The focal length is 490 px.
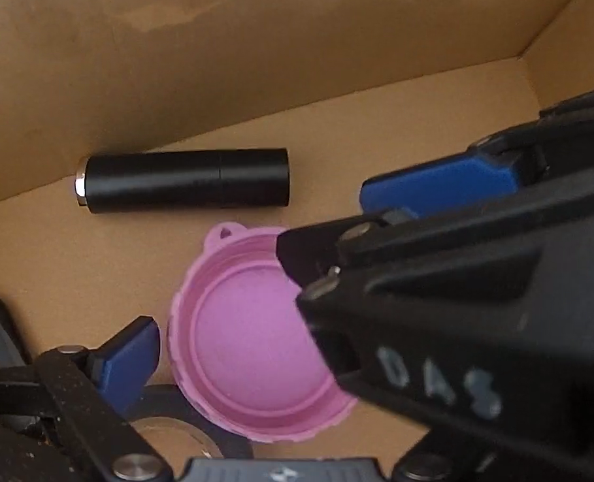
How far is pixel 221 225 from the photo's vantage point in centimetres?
17.7

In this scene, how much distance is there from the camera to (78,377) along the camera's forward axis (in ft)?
0.288

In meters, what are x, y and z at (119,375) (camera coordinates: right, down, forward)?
(-0.043, 0.034, 0.111)

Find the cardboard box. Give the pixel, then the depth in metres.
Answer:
(344, 27), 0.154 metres

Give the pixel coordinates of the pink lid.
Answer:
[259, 354]

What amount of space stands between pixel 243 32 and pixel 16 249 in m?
0.128

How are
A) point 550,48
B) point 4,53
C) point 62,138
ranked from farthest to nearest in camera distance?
point 550,48, point 62,138, point 4,53

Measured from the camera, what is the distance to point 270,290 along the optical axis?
16.1cm

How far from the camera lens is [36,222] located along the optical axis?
0.182 metres

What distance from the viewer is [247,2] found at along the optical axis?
12.5cm

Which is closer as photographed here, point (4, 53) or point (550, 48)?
point (4, 53)

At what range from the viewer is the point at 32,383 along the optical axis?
0.086 metres

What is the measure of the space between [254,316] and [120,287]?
0.062m

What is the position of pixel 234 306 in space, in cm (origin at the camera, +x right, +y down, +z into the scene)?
(-2.0, 2.1, 15.7)

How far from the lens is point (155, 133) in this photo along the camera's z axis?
183mm

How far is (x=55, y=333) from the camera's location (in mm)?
177

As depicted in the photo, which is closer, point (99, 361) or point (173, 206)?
point (99, 361)

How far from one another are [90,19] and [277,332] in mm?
107

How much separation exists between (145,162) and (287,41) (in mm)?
68
